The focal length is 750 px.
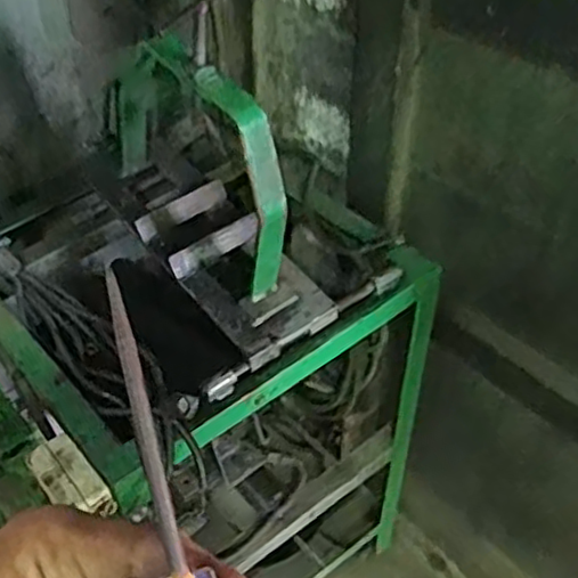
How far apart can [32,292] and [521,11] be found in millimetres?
684

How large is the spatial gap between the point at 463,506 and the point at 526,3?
95.6 centimetres

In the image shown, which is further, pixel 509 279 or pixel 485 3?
pixel 509 279

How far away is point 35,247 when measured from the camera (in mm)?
1097

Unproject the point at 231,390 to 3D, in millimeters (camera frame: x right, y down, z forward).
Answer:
(-68, 119, 872)

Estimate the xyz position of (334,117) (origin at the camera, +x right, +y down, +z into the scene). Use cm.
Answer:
(7.2, -28.4, 128.1)

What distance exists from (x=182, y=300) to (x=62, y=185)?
279mm

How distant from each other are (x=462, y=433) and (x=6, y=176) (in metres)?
0.919

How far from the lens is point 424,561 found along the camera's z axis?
1564 mm

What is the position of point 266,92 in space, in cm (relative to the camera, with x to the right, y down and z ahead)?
(-4.4, -35.0, 136.2)

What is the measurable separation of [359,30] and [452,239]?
0.340 metres

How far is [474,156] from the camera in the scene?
106.8 centimetres

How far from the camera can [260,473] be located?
120.0 centimetres

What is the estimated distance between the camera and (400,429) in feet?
4.299

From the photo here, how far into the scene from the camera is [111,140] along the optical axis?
1033 millimetres

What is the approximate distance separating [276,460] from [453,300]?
0.384 meters

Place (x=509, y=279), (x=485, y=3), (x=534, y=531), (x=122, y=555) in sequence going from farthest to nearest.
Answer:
(x=534, y=531), (x=509, y=279), (x=485, y=3), (x=122, y=555)

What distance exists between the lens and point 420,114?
1080 millimetres

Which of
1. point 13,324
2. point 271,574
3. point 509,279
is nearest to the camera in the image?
point 13,324

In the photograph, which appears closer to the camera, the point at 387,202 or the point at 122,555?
the point at 122,555

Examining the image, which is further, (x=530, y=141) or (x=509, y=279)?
(x=509, y=279)

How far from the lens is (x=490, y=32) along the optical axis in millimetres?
926

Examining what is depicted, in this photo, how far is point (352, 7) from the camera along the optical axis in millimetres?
1118
